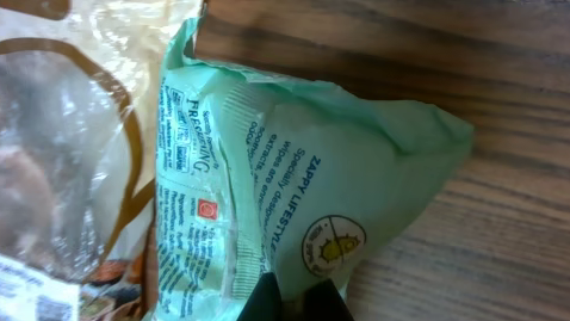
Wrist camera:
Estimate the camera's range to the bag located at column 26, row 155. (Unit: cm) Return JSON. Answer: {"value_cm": 16.0}
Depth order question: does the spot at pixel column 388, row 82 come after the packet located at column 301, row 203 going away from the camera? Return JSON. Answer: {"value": true}
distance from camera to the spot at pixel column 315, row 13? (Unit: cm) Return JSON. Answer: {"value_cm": 12.3}
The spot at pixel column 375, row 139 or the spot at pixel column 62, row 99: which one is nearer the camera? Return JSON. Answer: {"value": "spot at pixel column 375, row 139"}
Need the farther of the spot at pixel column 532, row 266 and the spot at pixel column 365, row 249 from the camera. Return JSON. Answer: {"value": "spot at pixel column 532, row 266"}
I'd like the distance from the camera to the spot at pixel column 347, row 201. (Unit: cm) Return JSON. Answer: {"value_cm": 8.4}
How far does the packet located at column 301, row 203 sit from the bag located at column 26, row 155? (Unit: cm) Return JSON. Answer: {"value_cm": 13.1}
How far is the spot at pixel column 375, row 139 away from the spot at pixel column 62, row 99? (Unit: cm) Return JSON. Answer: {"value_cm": 12.2}
